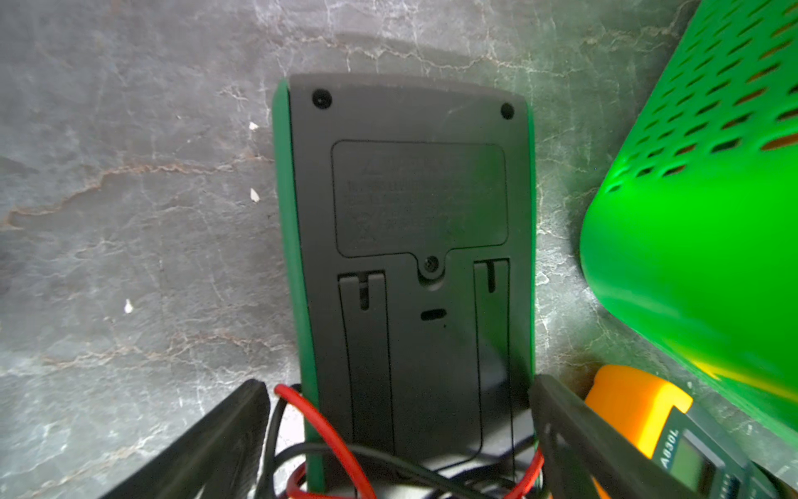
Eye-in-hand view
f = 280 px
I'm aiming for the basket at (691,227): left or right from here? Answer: right
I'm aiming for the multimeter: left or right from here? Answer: right
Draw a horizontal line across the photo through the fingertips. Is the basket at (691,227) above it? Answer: yes
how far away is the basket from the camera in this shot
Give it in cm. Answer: 7.5
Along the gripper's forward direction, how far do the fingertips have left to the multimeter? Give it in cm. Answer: 0.8
